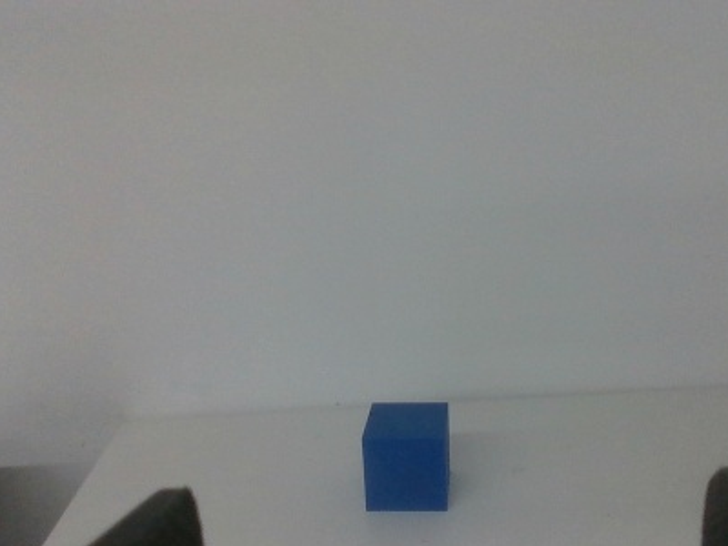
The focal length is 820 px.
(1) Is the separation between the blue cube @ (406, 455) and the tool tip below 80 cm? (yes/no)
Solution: yes
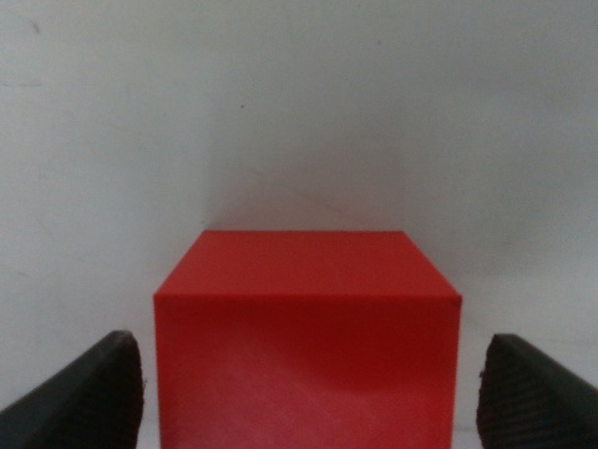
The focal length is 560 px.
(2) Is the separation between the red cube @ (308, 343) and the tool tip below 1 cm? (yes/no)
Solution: no
